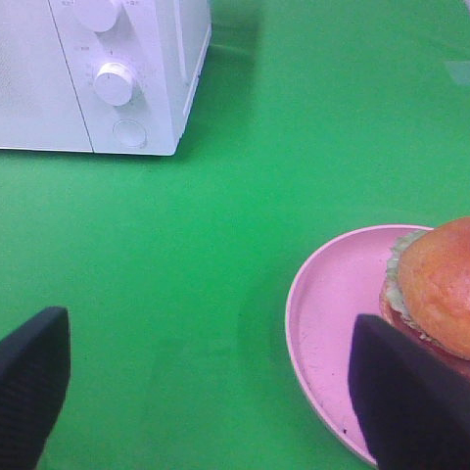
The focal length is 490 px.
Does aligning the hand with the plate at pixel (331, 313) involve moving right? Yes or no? yes
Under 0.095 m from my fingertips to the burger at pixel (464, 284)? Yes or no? no
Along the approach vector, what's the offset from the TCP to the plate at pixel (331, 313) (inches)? That'd be 9.2 in.
